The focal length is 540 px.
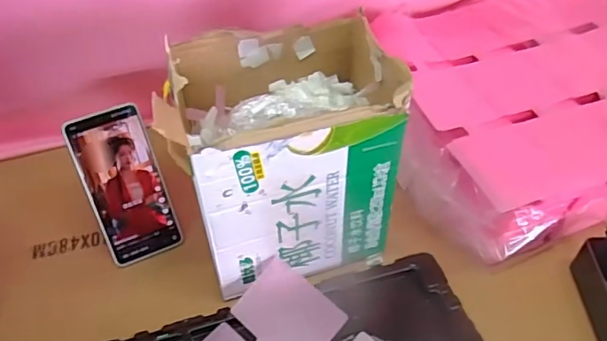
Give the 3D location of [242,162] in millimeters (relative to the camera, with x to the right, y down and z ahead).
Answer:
(-48, -6, 420)

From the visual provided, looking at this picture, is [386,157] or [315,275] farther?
[315,275]

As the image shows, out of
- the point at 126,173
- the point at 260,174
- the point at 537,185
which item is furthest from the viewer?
the point at 126,173

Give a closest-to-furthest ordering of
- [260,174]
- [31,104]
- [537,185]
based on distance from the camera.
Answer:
[260,174]
[537,185]
[31,104]

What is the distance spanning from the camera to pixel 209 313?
0.52 m

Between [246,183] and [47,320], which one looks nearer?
[246,183]

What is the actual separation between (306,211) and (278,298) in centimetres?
9.3

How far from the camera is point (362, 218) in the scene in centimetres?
52.6

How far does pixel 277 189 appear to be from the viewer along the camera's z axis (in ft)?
1.49

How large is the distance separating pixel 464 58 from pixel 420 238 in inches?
8.30

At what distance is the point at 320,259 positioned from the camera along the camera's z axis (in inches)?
21.87

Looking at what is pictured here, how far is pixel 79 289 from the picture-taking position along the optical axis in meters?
0.55

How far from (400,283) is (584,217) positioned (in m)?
0.22

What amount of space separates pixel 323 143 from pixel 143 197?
0.23m

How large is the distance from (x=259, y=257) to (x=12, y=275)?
274 millimetres

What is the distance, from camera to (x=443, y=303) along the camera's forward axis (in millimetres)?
541

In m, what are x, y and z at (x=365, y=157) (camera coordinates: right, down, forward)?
(0.053, -0.011, 0.463)

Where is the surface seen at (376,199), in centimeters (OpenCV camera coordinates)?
(6.9, 2.8, 51.1)

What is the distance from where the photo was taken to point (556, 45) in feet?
2.07

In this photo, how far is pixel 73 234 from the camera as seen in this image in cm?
60.9

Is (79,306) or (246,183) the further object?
(79,306)

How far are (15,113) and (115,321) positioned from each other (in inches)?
11.31

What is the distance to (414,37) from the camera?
2.106 feet
